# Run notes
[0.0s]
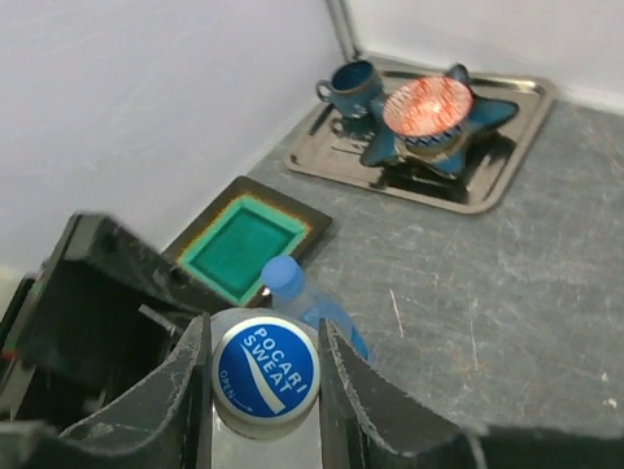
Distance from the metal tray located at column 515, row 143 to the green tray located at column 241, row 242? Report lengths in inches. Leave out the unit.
16
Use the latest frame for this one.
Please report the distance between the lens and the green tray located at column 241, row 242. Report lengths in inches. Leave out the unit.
30
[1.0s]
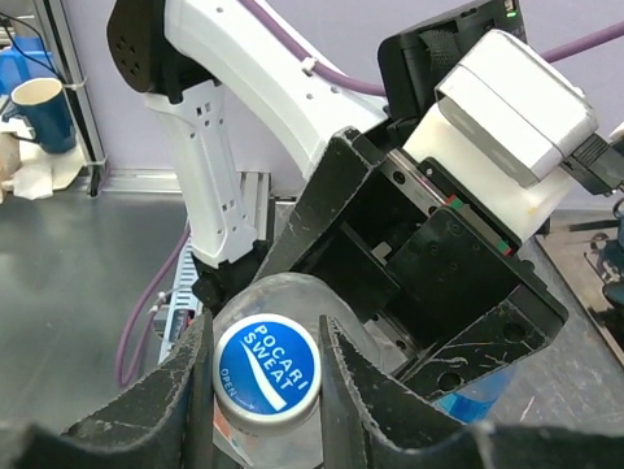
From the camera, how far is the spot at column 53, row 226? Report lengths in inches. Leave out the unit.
31
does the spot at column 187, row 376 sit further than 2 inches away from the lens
yes
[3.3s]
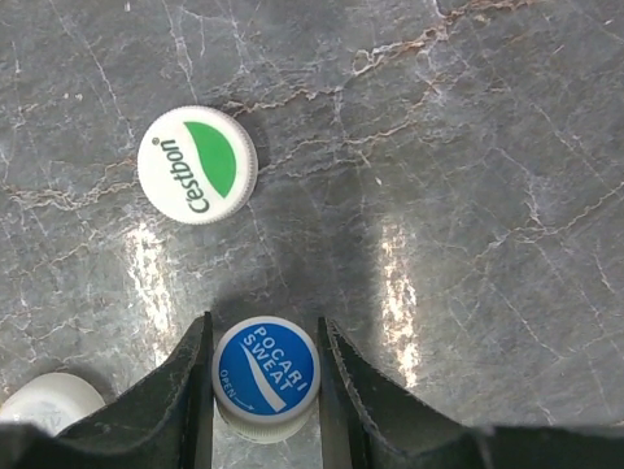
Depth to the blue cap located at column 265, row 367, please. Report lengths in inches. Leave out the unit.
5
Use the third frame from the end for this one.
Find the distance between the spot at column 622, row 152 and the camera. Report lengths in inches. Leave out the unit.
26
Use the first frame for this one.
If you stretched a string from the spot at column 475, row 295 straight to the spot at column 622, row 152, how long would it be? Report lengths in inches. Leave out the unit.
10
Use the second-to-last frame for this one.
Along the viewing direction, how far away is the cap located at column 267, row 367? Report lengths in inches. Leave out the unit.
5
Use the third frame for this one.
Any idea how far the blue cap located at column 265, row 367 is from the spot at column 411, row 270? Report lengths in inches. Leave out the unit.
2
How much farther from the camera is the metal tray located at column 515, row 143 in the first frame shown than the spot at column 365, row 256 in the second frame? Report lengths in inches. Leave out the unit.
19
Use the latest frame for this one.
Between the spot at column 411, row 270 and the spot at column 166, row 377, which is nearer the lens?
spot at column 166, row 377
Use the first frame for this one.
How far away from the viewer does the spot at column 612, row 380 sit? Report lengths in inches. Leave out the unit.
20
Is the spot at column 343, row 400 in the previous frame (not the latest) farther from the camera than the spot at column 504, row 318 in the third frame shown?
no
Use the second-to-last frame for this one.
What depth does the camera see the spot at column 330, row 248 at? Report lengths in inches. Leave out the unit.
9
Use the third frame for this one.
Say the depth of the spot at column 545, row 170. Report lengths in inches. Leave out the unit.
6
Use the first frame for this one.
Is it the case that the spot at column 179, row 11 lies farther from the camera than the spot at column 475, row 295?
yes
